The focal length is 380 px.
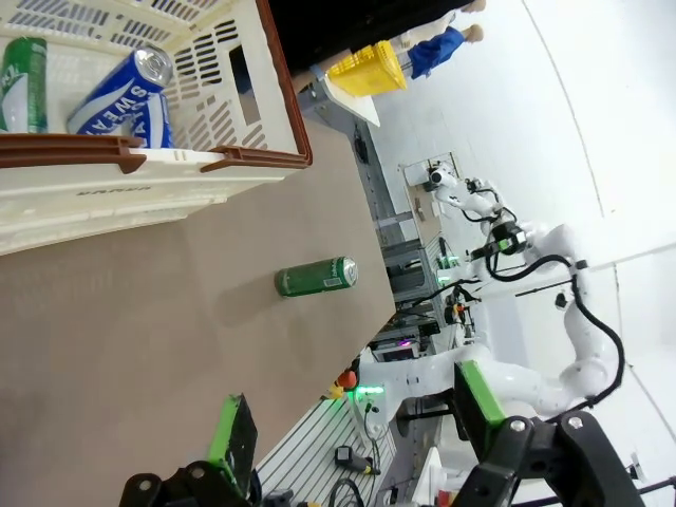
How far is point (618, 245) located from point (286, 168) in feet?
14.85

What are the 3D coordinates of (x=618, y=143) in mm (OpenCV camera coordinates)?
(3142, -1297, 3213)

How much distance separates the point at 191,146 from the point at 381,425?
38.39 inches

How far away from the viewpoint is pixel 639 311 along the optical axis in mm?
3493

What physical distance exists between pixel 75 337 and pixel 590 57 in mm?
4763

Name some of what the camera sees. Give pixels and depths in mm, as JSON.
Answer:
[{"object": "blue can", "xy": [119, 97], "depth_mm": 309}]

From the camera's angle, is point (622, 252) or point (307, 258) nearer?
point (307, 258)

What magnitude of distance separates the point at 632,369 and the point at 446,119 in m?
3.69

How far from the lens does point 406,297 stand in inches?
109.91

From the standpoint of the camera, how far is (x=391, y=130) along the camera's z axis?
13.876 feet

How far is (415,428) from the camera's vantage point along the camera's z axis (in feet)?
11.83

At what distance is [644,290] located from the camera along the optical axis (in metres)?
3.42

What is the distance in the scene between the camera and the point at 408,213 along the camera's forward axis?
8.984ft

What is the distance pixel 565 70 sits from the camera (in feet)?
10.67

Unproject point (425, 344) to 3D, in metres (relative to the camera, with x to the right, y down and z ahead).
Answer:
(0.732, 0.648, 2.878)

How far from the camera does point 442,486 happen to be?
1.16 m

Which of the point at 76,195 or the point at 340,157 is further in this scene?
the point at 340,157
